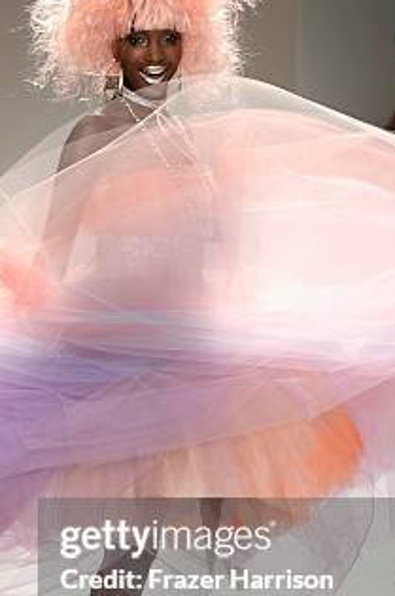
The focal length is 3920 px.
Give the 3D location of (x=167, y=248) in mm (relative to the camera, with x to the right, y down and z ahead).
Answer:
(-37, -60, 4788)

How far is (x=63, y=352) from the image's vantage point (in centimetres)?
471

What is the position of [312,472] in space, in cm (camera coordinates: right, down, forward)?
(14, 21, 476)

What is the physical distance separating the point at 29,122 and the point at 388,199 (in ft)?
39.6

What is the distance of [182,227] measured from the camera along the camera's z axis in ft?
15.8

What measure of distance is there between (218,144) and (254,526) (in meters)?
0.50

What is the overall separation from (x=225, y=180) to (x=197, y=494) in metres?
0.45

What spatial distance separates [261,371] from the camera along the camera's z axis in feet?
15.4

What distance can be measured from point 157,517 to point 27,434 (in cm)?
18

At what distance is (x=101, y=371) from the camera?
468cm

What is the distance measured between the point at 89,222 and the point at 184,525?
0.42m

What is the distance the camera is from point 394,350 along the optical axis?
481 centimetres

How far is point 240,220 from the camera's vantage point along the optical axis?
16.0 ft

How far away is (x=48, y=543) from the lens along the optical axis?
4723 millimetres

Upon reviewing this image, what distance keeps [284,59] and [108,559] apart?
12.2 m

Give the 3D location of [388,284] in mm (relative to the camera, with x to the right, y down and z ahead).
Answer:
(239, -17, 4922)

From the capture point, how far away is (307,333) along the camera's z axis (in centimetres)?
475

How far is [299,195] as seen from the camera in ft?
16.3
